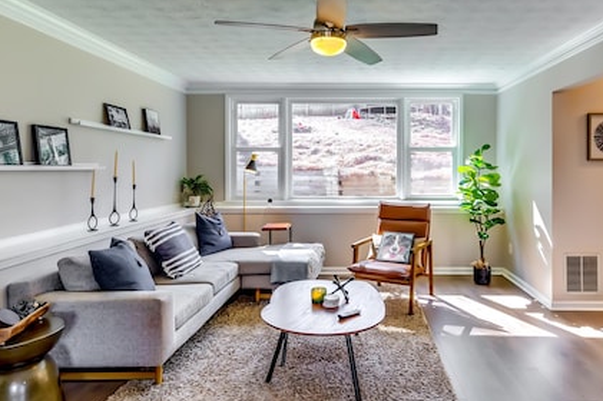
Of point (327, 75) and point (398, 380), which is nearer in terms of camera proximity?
point (398, 380)

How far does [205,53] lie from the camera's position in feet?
12.7

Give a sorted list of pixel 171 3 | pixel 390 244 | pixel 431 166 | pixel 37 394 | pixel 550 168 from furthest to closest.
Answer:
1. pixel 431 166
2. pixel 390 244
3. pixel 550 168
4. pixel 171 3
5. pixel 37 394

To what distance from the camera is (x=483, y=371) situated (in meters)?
2.65

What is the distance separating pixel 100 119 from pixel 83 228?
959 mm

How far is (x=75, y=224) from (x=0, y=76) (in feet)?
3.90

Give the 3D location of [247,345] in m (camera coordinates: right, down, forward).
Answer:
(-0.39, 1.10, 3.23)

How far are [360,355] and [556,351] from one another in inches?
58.2

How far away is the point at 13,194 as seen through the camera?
284 centimetres

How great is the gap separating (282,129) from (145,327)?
10.6 feet

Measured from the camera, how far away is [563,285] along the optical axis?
3.60 meters

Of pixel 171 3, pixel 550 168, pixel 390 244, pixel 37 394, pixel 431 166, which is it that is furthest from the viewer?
pixel 431 166

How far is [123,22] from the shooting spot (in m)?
3.08

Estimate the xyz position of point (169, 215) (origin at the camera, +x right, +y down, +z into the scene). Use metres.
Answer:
(-1.38, 0.15, 4.58)

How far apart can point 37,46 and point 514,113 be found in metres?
4.50

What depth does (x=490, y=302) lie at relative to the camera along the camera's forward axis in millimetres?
3926

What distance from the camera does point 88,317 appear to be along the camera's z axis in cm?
266

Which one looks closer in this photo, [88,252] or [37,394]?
[37,394]

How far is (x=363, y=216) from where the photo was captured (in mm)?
5084

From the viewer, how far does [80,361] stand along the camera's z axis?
272 cm

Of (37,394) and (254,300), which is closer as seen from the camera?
(37,394)

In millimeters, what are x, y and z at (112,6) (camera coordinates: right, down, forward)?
(-1232, -1295, 2774)

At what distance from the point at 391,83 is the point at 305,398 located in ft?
12.3
